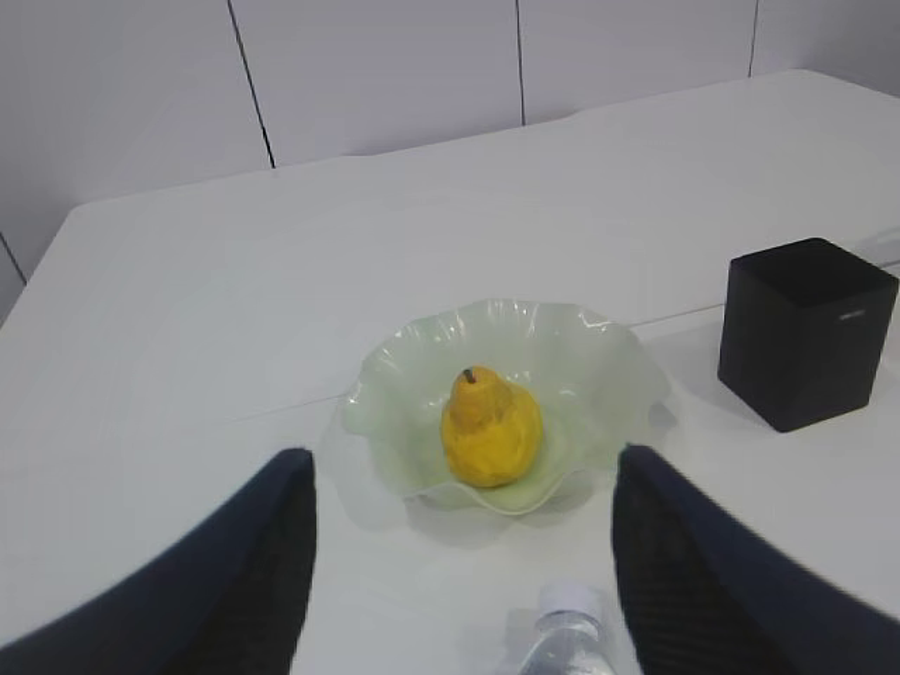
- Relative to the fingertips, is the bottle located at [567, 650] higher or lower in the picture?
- In the picture, the bottle located at [567, 650] appears lower than the fingertips.
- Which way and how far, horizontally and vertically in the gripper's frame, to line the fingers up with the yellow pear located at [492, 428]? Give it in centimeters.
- It's 2.2 centimeters to the right and 15.0 centimeters down in the gripper's frame.
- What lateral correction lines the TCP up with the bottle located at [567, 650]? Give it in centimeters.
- Close to 5.1 centimeters to the right.
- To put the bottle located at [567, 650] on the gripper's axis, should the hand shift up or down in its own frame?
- To aim directly at the bottle located at [567, 650], the end effector must shift, in its own frame, down.
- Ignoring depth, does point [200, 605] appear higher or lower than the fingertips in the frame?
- Point [200, 605] is lower in the frame.
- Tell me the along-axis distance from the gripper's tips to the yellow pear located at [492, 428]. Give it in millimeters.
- 278 millimeters in the pointing direction.
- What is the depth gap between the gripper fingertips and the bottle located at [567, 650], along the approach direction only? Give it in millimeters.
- 145 millimeters along the approach axis.
